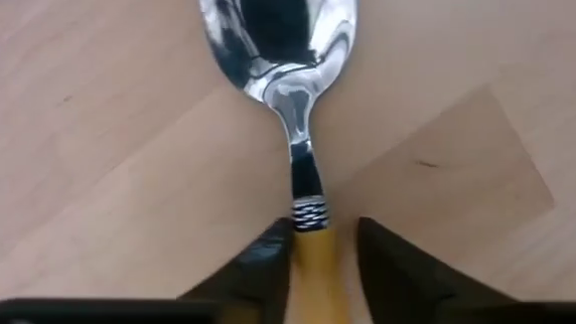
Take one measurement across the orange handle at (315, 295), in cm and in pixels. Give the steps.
Real size ≈ 1.4 cm
Edge pixels: (297, 298), (345, 292)
Size in the image = √((345 − 297)² + (298 − 292)²) = 48 px
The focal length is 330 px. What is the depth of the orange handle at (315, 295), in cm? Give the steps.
Depth = focal length × real size / size in the image = 330 × 1.4 / 48 = 9.6 cm
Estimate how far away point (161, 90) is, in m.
0.081
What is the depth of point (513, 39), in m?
0.076
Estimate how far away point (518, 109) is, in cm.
8.0
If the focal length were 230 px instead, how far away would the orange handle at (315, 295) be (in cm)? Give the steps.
Depth = focal length × real size / size in the image = 230 × 1.4 / 48 = 6.7 cm
